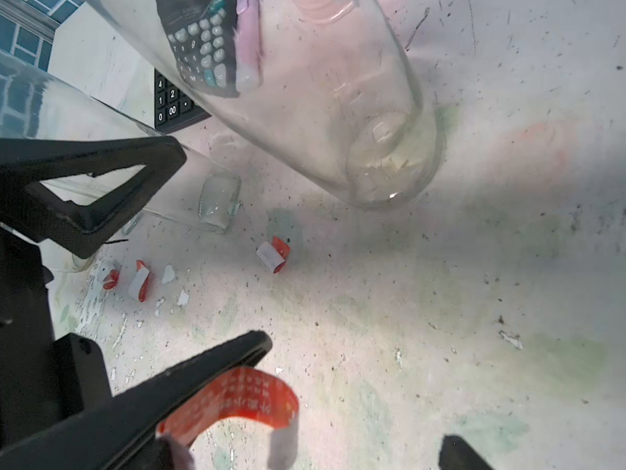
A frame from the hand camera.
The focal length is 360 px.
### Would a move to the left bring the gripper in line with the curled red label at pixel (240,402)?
Yes.

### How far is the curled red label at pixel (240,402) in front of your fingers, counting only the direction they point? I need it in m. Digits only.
0.018

